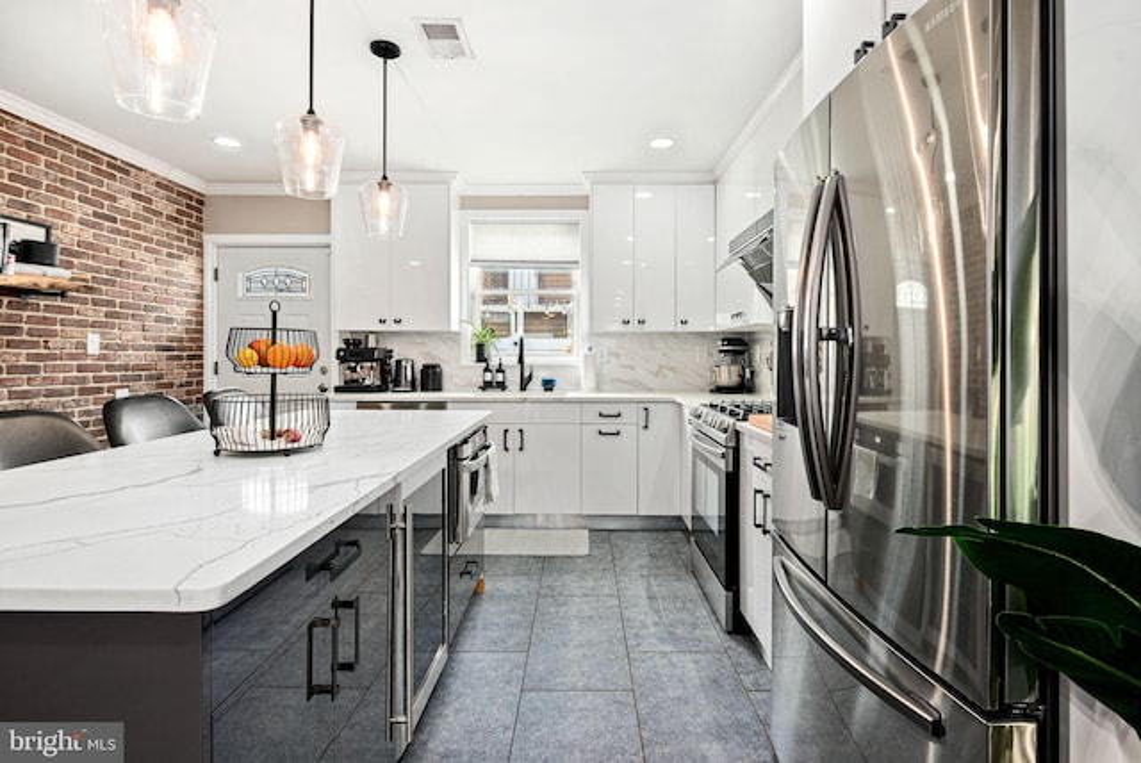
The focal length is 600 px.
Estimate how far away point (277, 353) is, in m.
1.54
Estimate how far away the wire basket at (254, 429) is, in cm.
167.7
